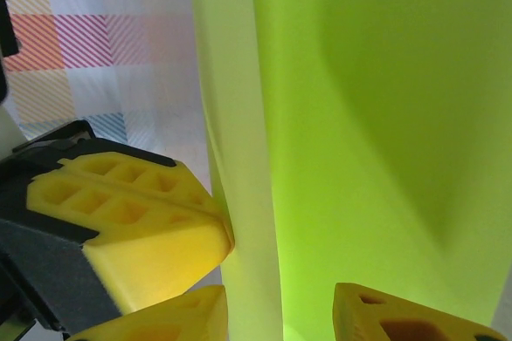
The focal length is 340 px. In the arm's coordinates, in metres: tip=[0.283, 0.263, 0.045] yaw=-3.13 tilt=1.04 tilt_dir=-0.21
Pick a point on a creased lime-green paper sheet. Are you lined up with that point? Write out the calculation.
Creased lime-green paper sheet: pixel (409, 74)
Where the gripper would land, going straight down: (372, 267)
Gap right in the picture ≈ 0.011 m
Gap up in the picture ≈ 0.059 m
Picture right, in the arm's axes = (cos(yaw), sin(yaw)) = (cos(-3.13), sin(-3.13)) = (-1.000, -0.012)
Picture up, in the arm's axes = (-sin(yaw), cos(yaw)) = (0.012, -1.000)
Move = gap right × picture right + gap up × picture up = 0.011 × (-1.000, -0.012) + 0.059 × (0.012, -1.000) = (-0.010, -0.059) m
Goal = tip + move = (0.283, 0.263) + (-0.010, -0.059) = (0.273, 0.204) m
Length of the move = √((-0.010)² + (-0.059)²) = 0.060 m
Lined up (within 0.02 m)? 0.060 ≥ 0.02, so no
